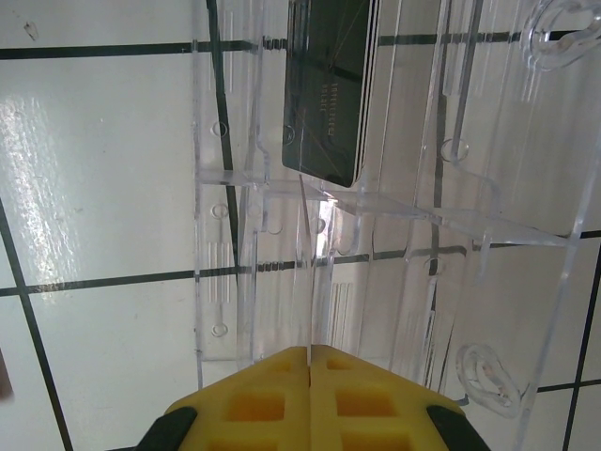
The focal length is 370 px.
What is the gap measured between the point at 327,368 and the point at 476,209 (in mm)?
145

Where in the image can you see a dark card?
[324, 89]

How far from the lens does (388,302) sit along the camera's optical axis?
0.196 m

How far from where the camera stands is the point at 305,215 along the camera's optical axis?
177mm

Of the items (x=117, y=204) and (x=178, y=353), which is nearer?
(x=117, y=204)

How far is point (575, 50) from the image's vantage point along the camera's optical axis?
6.79 inches

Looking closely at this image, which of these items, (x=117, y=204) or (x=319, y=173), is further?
(x=117, y=204)

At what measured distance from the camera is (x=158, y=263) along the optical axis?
0.175 m

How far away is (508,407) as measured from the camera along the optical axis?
0.751ft

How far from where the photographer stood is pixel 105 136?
0.157m

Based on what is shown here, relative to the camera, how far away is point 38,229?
0.538 ft

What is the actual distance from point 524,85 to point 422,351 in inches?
5.77

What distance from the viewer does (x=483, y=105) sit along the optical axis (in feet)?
0.572

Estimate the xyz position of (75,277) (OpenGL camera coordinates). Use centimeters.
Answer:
(-10.5, -2.2, -17.2)

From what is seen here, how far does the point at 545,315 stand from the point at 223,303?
18.3 cm

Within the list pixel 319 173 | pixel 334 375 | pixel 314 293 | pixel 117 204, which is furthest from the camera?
pixel 314 293

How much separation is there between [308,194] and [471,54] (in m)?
0.098

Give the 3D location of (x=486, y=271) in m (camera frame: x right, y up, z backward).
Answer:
(0.101, -0.022, -0.200)
